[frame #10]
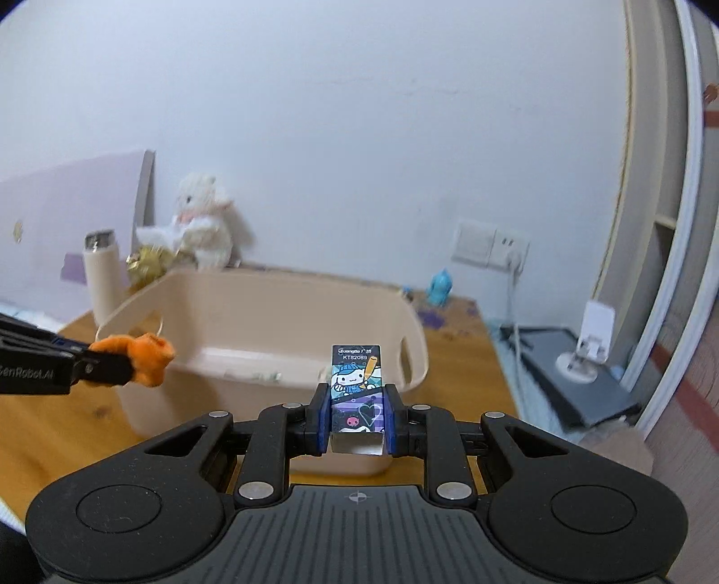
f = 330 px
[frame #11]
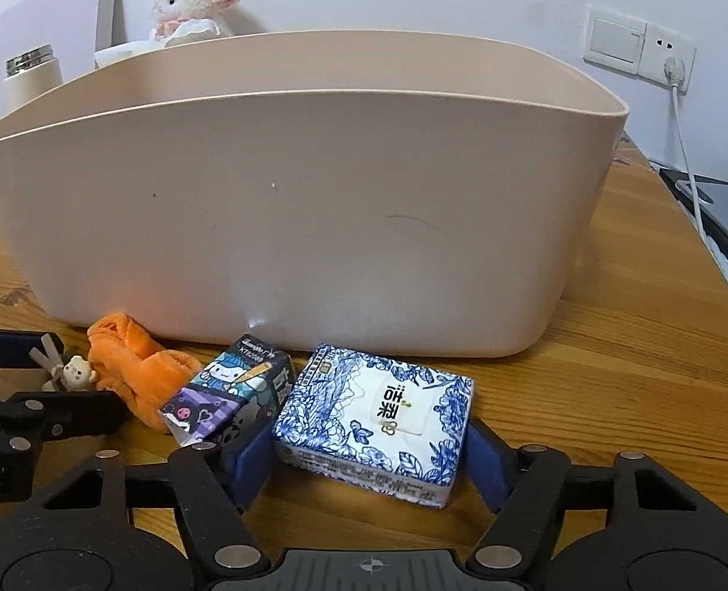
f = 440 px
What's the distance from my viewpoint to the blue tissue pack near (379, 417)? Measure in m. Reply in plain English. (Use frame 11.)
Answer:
0.130 metres or so.
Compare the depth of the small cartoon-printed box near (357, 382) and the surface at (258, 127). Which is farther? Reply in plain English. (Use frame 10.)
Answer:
I'd go with the surface at (258, 127).
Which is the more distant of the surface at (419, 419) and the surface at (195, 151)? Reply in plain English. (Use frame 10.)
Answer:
The surface at (195, 151) is further.
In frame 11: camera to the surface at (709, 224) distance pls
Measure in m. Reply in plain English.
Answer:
The depth is 0.421 metres.
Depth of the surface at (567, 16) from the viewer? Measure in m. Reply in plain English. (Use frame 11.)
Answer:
It's about 0.480 metres away.
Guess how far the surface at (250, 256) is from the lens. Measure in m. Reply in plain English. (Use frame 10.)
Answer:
Depth: 0.787 metres.
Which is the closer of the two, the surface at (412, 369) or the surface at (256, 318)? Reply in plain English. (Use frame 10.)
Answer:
The surface at (412, 369).
